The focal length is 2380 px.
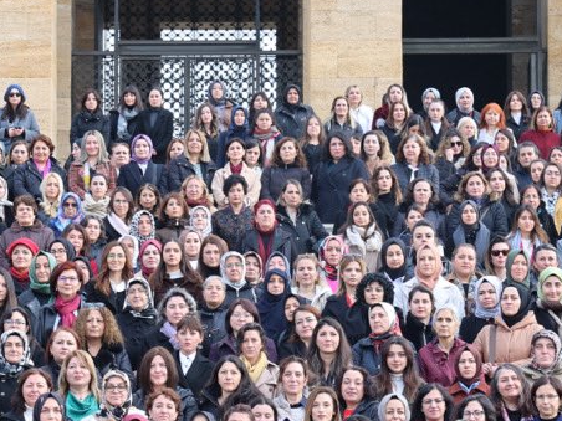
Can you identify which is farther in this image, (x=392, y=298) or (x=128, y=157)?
(x=128, y=157)

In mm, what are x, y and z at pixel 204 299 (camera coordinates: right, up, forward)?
(-546, -640, 17012)

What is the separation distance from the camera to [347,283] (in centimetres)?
1708

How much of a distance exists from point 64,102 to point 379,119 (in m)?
6.08

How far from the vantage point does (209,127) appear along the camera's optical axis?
21.3 meters

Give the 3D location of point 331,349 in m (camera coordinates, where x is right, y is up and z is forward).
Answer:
(0.33, -0.92, 15.80)

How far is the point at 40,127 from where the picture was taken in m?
24.0

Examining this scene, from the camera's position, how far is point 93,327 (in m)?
16.0

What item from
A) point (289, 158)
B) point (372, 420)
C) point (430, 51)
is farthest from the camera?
point (430, 51)

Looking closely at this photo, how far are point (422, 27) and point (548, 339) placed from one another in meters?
22.8

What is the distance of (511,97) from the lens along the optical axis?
21.9 metres

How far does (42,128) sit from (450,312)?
30.0ft

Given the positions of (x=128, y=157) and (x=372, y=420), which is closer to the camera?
(x=372, y=420)

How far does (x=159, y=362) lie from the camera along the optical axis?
15263 mm

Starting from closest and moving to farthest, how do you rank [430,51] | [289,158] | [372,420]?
[372,420] → [289,158] → [430,51]

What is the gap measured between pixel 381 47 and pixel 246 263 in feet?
25.8

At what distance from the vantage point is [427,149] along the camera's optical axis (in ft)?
65.9

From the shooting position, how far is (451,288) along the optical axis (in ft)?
56.1

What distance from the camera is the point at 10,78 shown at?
80.1ft

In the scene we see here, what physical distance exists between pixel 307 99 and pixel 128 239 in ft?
24.4

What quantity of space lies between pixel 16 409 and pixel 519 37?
14.6m

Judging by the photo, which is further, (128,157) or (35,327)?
(128,157)

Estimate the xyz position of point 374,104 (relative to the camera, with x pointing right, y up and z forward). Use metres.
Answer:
(0.96, 1.08, 24.47)
